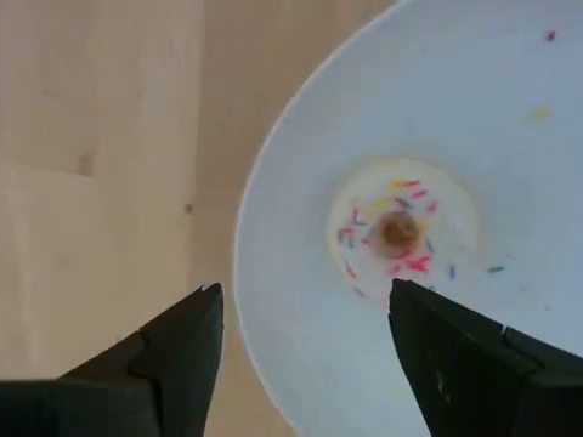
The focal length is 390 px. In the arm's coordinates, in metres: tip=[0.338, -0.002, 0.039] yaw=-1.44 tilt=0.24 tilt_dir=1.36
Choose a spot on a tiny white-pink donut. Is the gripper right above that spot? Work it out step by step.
Tiny white-pink donut: at (401, 228)
Spot straight below the gripper: (316, 249)
Offset right in the picture ≈ 0.027 m
Offset up in the picture ≈ 0.014 m
Picture right, in the arm's axes = (cos(yaw), sin(yaw)) = (cos(-1.44), sin(-1.44)) = (0.130, -0.991)
Picture up, in the arm's axes = (-sin(yaw), cos(yaw)) = (0.991, 0.130)
Move = offset right × picture right + offset up × picture up = 0.027 × (0.130, -0.991) + 0.014 × (0.991, 0.130) = (0.017, -0.025) m
New position = tip + move = (0.338, -0.002) + (0.017, -0.025) = (0.355, -0.027) m
Length of the move = √(0.017² + (-0.025)²) = 0.030 m
Lined up (within 0.02 m)? 0.030 ≥ 0.02, so no
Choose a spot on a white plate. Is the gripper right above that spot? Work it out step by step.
White plate: at (555, 134)
Spot straight below the gripper: (316, 249)
Offset right in the picture ≈ 0.070 m
Offset up in the picture ≈ 0.042 m
Picture right, in the arm's axes = (cos(yaw), sin(yaw)) = (cos(-1.44), sin(-1.44)) = (0.130, -0.991)
Picture up, in the arm's axes = (-sin(yaw), cos(yaw)) = (0.991, 0.130)
Move = offset right × picture right + offset up × picture up = 0.070 × (0.130, -0.991) + 0.042 × (0.991, 0.130) = (0.051, -0.064) m
New position = tip + move = (0.338, -0.002) + (0.051, -0.064) = (0.389, -0.066) m
Length of the move = √(0.051² + (-0.064)²) = 0.082 m
Lined up (within 0.02 m)? 0.082 ≥ 0.02, so no
